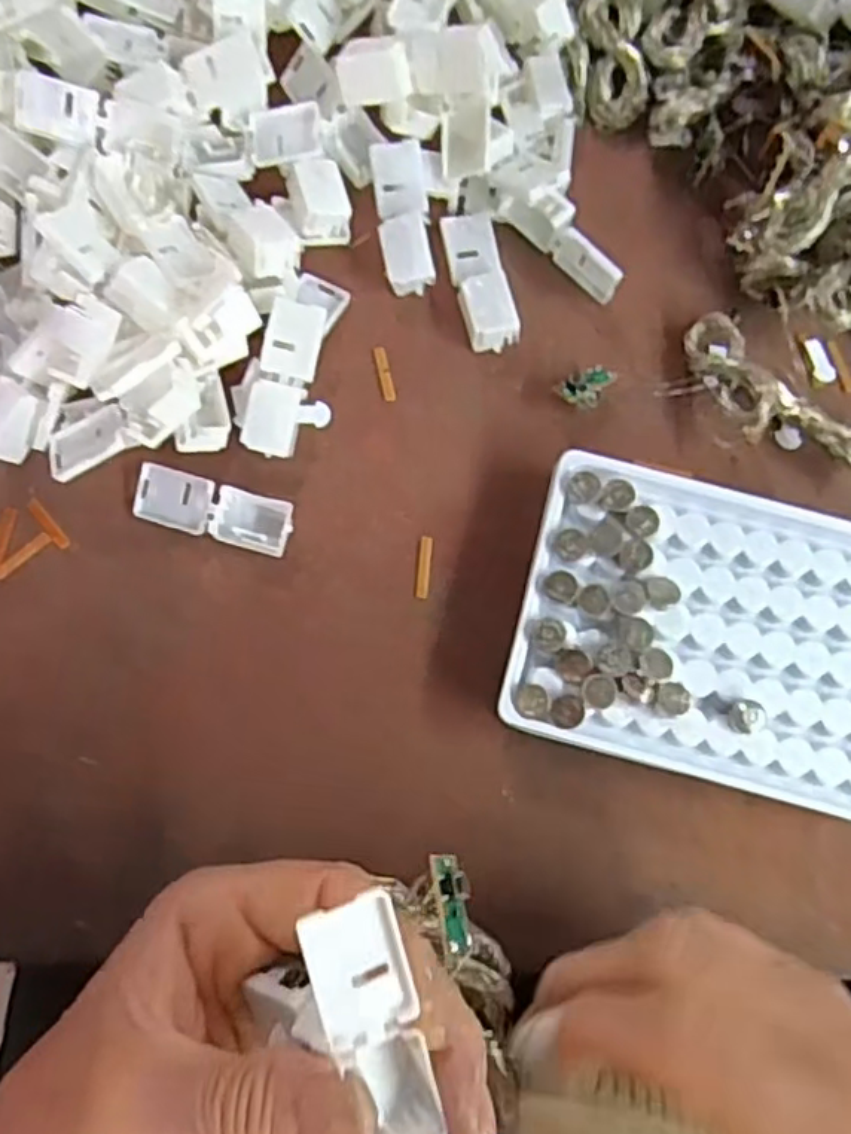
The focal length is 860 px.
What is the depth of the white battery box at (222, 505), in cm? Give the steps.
Endpoints: (135, 489), (291, 533)
Real size: about 5.7 cm
Size in pixels = sqrt((291 - 135)^2 + (533 - 489)^2) = 162 px
Depth = focal length * real size / size in pixels = 860 * 5.7 / 162 = 30.3 cm
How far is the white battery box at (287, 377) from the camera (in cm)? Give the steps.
Endpoints: (303, 303), (261, 454)
Real size: about 5.6 cm
Size in pixels = sqrt((303 - 261)^2 + (454 - 303)^2) = 157 px
Depth = focal length * real size / size in pixels = 860 * 5.6 / 157 = 30.7 cm
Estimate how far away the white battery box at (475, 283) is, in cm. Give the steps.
Endpoints: (460, 215), (500, 352)
Real size: about 5.4 cm
Size in pixels = sqrt((500 - 460)^2 + (352 - 215)^2) = 143 px
Depth = focal length * real size / size in pixels = 860 * 5.4 / 143 = 32.5 cm
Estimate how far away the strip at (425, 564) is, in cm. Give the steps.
Endpoints: (427, 536), (420, 600)
Real size: about 2.3 cm
Size in pixels = sqrt((427 - 420)^2 + (600 - 536)^2) = 64 px
Depth = focal length * real size / size in pixels = 860 * 2.3 / 64 = 30.9 cm
